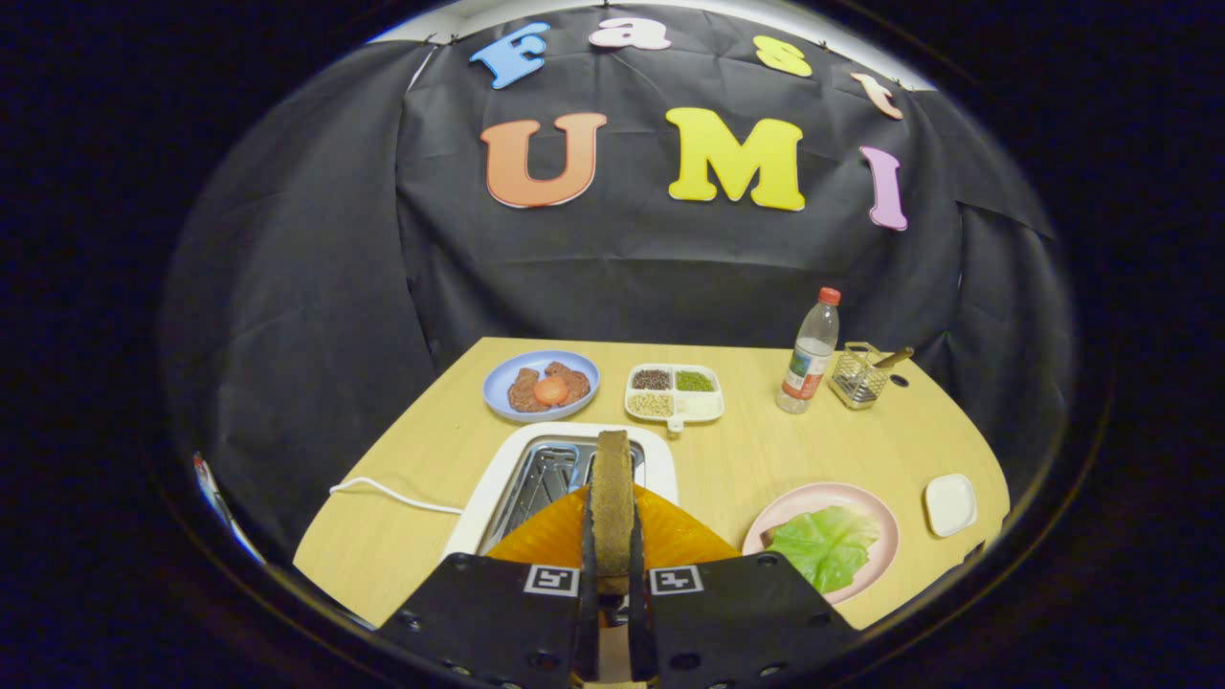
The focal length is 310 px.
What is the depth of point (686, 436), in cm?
42.0
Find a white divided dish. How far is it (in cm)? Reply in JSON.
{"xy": [695, 408], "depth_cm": 46.3}
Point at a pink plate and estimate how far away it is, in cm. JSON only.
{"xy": [814, 496], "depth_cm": 27.2}
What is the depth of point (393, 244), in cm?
58.9
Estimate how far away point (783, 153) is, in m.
0.540
